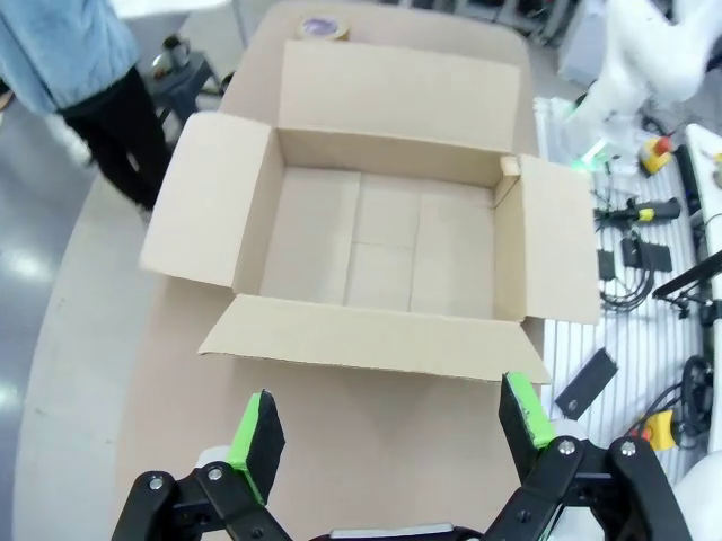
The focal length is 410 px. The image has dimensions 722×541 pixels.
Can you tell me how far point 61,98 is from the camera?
2.534 ft

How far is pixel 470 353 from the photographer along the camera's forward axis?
0.39 meters

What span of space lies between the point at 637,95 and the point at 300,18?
0.74m

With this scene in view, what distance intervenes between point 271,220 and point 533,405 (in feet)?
1.74

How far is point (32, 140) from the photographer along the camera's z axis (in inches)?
68.88

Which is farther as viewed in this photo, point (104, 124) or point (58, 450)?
point (58, 450)

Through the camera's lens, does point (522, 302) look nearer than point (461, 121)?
Yes

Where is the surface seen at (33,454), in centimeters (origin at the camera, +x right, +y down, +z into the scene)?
(-138.4, 76.2, 121.5)

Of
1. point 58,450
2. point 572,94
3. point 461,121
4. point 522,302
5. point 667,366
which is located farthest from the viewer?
point 572,94

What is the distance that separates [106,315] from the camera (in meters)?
1.43

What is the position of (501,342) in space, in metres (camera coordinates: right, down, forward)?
(0.154, 0.071, 0.420)

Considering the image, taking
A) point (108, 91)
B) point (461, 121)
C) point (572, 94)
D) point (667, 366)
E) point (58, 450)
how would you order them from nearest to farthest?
1. point (461, 121)
2. point (667, 366)
3. point (108, 91)
4. point (58, 450)
5. point (572, 94)

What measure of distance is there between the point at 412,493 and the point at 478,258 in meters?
0.35

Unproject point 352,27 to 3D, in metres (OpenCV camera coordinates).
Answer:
(-0.013, -0.535, 0.769)

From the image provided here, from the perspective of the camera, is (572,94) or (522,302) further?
(572,94)

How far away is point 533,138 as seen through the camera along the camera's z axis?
683 mm

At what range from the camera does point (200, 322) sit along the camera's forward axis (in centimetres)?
56.0

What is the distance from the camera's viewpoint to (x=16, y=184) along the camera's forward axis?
1.65 m

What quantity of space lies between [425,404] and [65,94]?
1.06 meters

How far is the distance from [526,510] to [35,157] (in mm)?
2565

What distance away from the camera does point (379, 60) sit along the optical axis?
20.14 inches

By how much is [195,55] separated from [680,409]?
6.318ft

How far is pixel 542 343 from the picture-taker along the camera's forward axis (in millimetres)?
557
